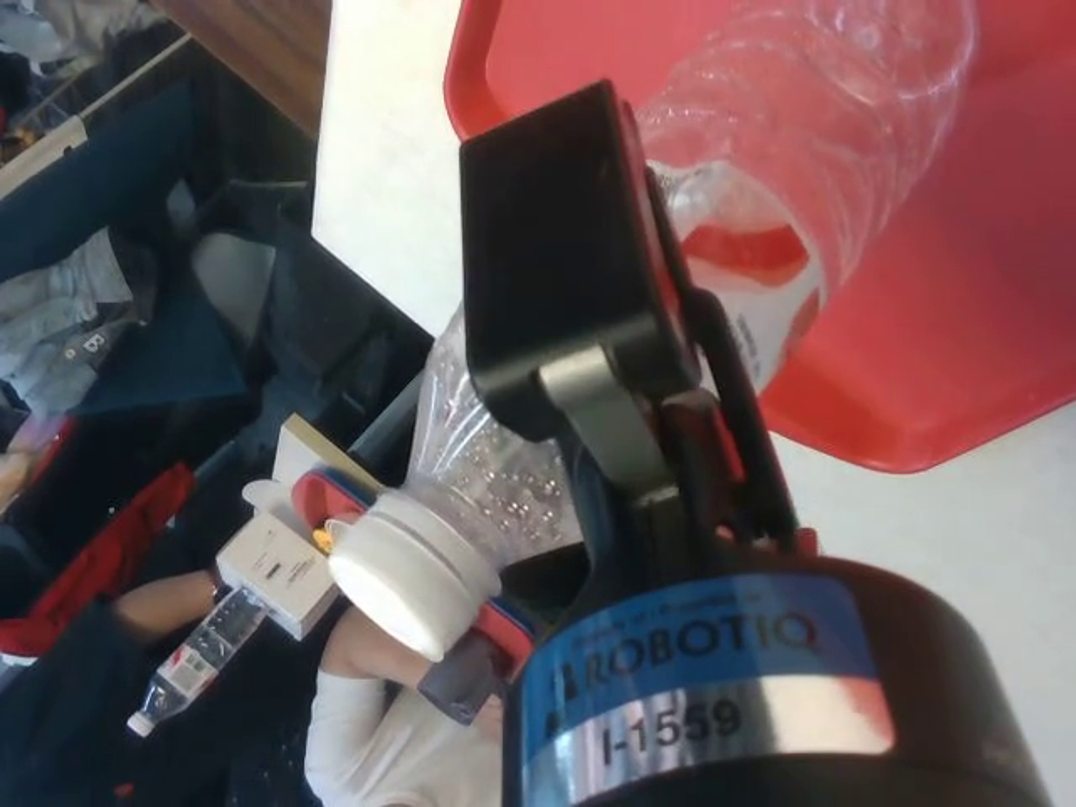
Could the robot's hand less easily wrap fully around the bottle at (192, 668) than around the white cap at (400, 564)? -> Yes.
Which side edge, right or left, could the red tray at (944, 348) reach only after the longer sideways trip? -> Left.
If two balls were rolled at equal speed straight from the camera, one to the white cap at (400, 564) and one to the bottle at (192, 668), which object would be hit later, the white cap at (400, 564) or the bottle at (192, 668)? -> The bottle.
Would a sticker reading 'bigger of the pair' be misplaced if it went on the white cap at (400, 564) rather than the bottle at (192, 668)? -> Yes.
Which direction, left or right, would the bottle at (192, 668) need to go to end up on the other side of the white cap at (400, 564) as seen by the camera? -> Right.
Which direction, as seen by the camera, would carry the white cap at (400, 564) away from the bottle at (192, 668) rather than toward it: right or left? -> Right.
